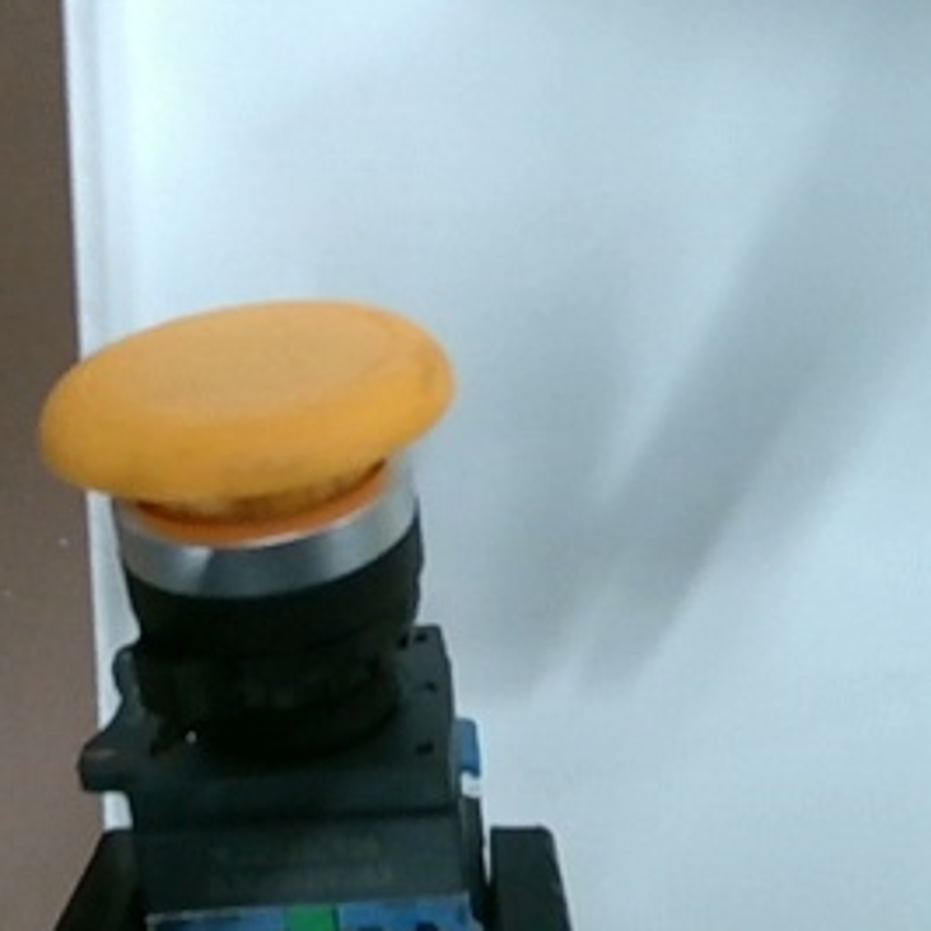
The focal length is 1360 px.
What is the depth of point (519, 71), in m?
0.284
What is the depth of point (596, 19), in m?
0.282
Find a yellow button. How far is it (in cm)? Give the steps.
Pixel: (246, 414)
Edges: (42, 448), (449, 380)
Size in the image = √((449 - 42)² + (448 - 380)²) = 413 px
Actual size ≈ 3.9 cm
Depth = focal length × actual size / size in the image = 1360 × 3.9 / 413 = 12.8 cm
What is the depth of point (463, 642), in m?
0.318
